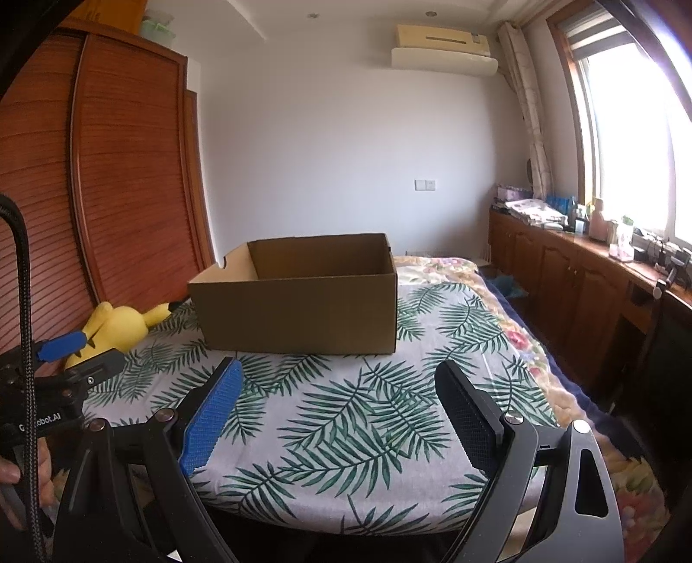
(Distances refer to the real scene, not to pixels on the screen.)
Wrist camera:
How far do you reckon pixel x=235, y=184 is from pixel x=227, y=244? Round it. The distance from pixel x=235, y=184 to pixel x=227, y=244 is 0.6 m.
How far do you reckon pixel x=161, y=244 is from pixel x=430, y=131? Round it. The distance from pixel x=161, y=244 to pixel x=430, y=131 is 2.0 m.
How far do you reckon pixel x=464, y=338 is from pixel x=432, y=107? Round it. The distance from pixel x=464, y=338 to pixel x=432, y=107 is 2.1 m.
